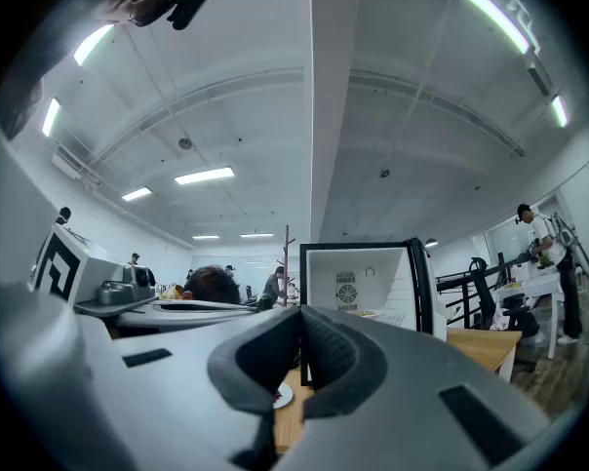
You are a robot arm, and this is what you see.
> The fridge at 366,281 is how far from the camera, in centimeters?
61.2 cm.
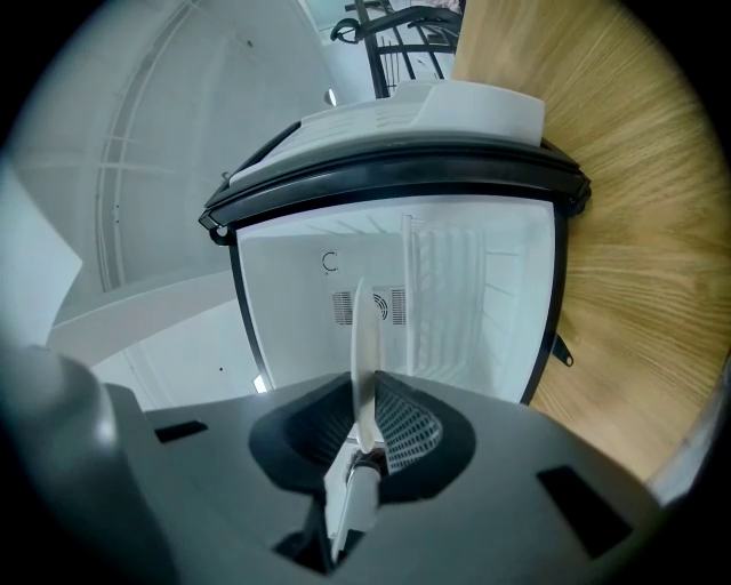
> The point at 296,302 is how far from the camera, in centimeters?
33.4 cm.
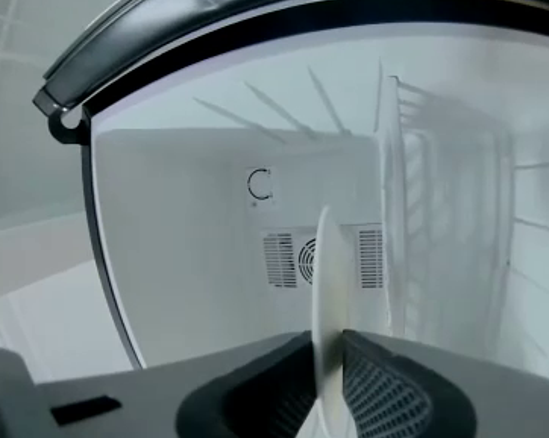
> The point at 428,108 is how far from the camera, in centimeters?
15.0 cm.
